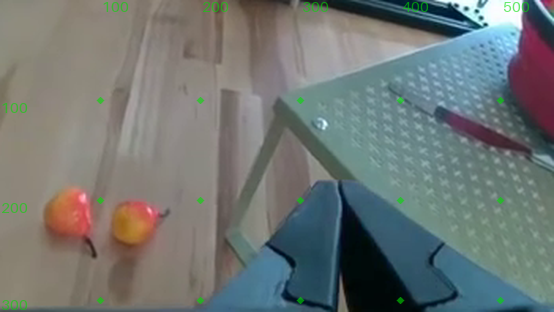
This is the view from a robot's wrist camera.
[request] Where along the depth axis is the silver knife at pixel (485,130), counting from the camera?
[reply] about 355 millimetres
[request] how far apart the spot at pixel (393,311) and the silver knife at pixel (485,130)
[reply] about 318 millimetres
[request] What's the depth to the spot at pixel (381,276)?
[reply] about 73 millimetres
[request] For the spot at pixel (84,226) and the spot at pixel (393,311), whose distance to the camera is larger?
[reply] the spot at pixel (84,226)
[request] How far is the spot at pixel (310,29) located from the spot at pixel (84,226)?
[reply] about 411 millimetres
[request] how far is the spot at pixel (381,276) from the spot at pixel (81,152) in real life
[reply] about 402 millimetres
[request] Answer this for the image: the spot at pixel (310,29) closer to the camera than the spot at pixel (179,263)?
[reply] no
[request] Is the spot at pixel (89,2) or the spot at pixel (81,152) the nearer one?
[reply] the spot at pixel (81,152)
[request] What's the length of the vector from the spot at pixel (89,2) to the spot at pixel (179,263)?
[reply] about 339 millimetres
